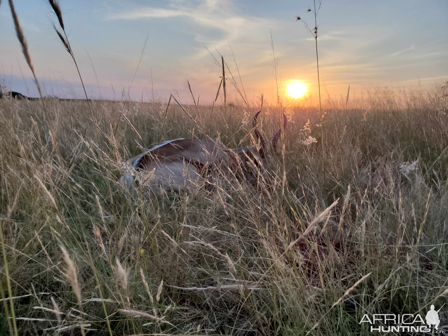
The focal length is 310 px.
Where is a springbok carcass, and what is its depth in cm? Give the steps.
Position in the image: (195, 161)
Endpoints: (120, 178), (276, 146)
Apparent span = sqrt((276 - 120)^2 + (178 - 146)^2) = 159 px
Physical span ≈ 100.0 cm
Depth = focal length * physical span / apparent span = 310 * 100.0 / 159 = 195.0 cm
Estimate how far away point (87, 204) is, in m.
1.961
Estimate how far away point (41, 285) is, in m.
1.322
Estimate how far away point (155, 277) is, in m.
1.278
